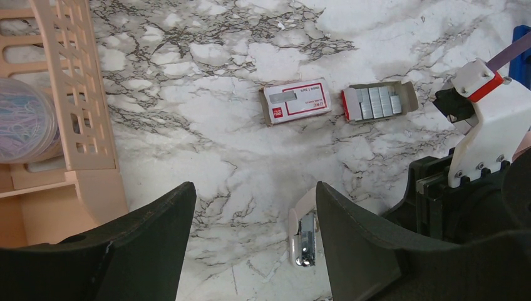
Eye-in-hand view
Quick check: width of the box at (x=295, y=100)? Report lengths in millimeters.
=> 36 mm
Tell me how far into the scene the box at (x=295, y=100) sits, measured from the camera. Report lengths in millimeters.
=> 275 mm
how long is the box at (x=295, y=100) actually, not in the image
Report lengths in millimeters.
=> 71 mm
